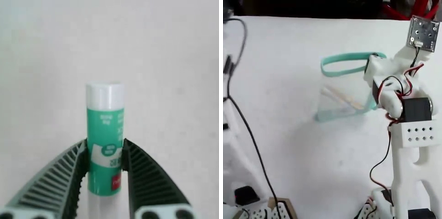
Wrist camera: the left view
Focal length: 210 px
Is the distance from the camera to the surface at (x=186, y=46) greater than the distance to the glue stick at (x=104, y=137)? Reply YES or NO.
YES
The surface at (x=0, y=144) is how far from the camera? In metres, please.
0.285 m
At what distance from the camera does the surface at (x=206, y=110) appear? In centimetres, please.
23.1 cm
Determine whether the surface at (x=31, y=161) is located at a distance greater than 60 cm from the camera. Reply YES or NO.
NO
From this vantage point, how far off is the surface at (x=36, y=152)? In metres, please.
0.277 m
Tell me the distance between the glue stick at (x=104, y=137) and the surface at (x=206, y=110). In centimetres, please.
16.2 cm
